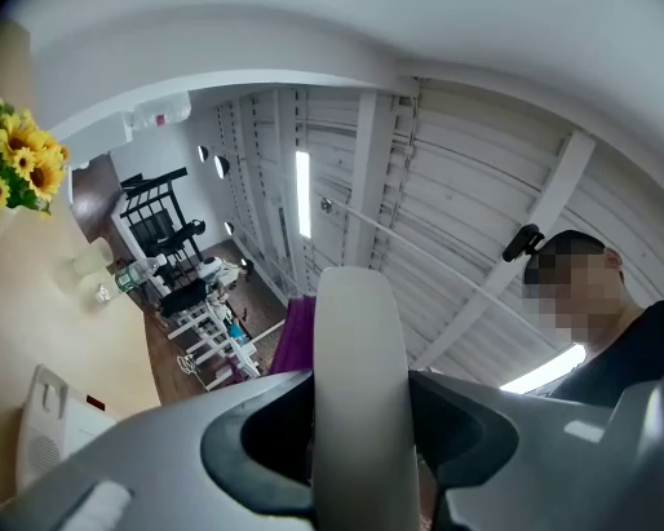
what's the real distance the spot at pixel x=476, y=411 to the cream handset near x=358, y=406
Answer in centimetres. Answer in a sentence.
From the spot at pixel x=476, y=411 to the cream handset near x=358, y=406 it is 5 centimetres.
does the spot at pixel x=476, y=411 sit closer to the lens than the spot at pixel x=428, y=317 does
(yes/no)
Yes.
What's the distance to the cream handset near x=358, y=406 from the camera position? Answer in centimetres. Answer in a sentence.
Relative to the camera, the cream handset near x=358, y=406 sits at a depth of 7 centimetres.
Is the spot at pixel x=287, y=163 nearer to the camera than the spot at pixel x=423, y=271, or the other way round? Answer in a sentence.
Out of the spot at pixel x=423, y=271 and the spot at pixel x=287, y=163, closest to the camera is the spot at pixel x=423, y=271.
